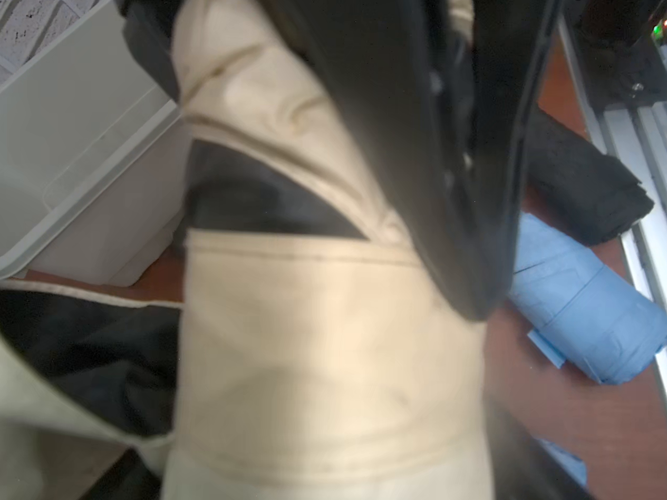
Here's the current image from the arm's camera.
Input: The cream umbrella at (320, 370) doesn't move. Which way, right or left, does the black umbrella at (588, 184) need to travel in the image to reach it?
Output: Left.
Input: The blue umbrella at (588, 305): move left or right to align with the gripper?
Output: Left.
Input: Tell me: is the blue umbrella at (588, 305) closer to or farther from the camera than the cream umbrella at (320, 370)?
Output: Farther.
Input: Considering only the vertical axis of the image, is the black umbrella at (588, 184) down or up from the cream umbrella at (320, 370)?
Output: Up.
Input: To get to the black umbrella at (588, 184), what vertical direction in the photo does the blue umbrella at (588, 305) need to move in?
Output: Up.
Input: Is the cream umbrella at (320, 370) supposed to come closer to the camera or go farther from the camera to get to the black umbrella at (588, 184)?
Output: Farther.
